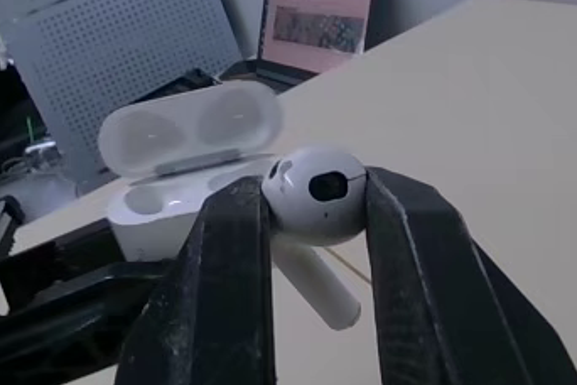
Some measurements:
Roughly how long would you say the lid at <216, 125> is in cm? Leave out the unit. 4.7
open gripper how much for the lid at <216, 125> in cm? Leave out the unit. 2.0
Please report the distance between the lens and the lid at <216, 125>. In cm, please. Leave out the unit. 16.7
